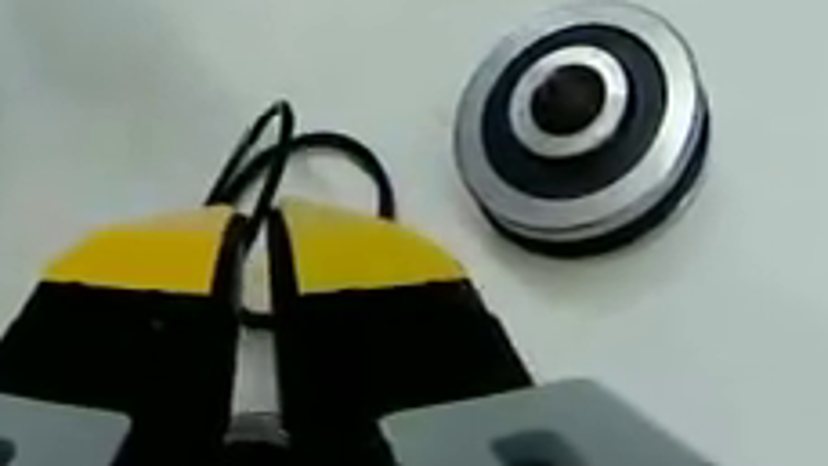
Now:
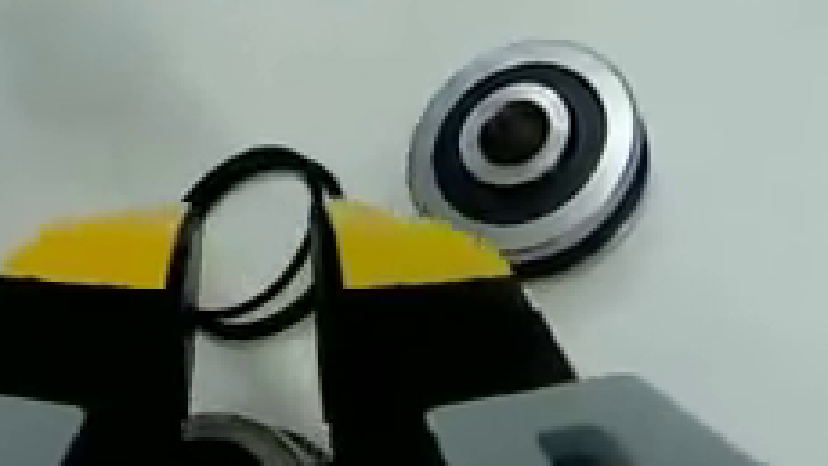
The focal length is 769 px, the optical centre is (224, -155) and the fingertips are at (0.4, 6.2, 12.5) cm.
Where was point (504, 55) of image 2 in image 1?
[554, 18]
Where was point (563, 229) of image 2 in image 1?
[625, 201]
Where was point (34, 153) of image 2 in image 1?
[53, 142]
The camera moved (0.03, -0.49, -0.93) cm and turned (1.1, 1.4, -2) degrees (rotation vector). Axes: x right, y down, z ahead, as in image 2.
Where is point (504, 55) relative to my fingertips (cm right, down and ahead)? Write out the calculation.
Match in image 1: (554, 18)
Lens distortion: too large to triangulate
Estimated depth ≈ 13.1 cm
Right of the camera ≈ 5.1 cm
Down from the camera ≈ 3.9 cm
From the fingertips = (right, down, depth) - fingertips = (5.1, 3.9, 13.1) - (0.4, 6.2, 12.5) = (4.7, -2.3, 0.6) cm
Would closing now pinch that exact spot? no
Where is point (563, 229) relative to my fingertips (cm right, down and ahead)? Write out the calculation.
Match in image 1: (625, 201)
Lens distortion: too large to triangulate
Estimated depth ≈ 10.2 cm
Right of the camera ≈ 5.4 cm
Down from the camera ≈ 6.1 cm
From the fingertips = (right, down, depth) - fingertips = (5.4, 6.1, 10.2) - (0.4, 6.2, 12.5) = (5.0, -0.1, -2.3) cm
Would closing now pinch that exact spot? maybe
